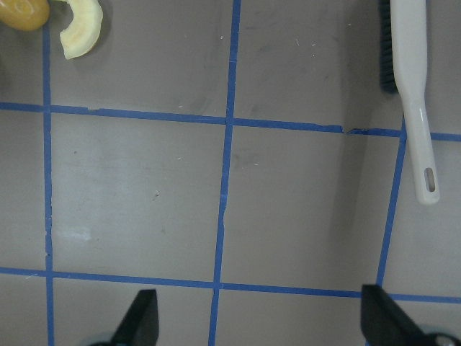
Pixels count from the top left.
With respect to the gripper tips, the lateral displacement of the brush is 18 cm to the right.
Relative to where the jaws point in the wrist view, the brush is 19 cm up.
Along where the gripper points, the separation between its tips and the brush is 24 cm.
